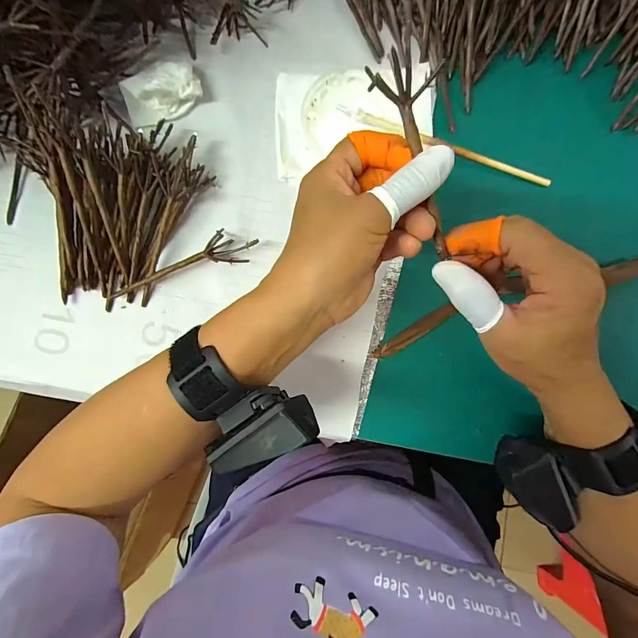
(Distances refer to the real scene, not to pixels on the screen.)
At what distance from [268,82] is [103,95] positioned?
0.160 m

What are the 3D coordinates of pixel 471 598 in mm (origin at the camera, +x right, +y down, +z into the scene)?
(92, 170, 210)

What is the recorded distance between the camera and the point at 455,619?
19.9 centimetres

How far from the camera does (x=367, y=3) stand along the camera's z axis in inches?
12.39

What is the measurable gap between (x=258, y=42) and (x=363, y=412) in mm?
354

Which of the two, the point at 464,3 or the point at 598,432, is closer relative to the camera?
the point at 598,432

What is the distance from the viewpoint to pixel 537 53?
0.306 meters

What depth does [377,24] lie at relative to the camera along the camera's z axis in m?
0.322

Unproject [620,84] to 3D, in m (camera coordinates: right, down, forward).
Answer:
(0.258, -0.201, 0.296)

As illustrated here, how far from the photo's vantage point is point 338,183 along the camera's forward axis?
19.4 centimetres

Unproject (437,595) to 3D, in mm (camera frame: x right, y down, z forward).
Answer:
(72, 166, 209)

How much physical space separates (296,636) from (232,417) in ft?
0.373

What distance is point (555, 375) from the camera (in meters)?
0.197

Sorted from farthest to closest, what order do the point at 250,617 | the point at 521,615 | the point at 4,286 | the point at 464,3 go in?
the point at 4,286, the point at 464,3, the point at 521,615, the point at 250,617

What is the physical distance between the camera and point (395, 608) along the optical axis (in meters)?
0.199

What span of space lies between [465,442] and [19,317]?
40.7 cm

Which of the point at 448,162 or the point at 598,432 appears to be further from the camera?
the point at 598,432

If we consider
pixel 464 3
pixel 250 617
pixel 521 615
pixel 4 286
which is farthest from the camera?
pixel 4 286

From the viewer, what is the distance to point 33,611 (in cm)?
15.4

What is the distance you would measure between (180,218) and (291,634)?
305 mm

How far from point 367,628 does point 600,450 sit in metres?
0.173

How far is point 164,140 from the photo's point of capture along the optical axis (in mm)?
308

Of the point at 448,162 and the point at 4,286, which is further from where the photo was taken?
the point at 4,286
